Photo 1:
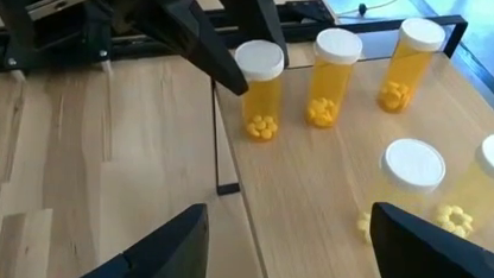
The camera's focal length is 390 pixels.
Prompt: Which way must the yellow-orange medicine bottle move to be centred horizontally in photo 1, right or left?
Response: left

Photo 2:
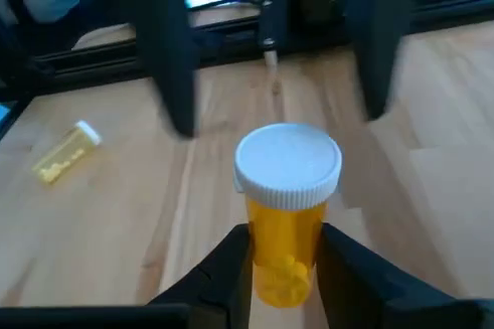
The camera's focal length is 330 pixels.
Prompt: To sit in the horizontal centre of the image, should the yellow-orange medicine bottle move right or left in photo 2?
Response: right

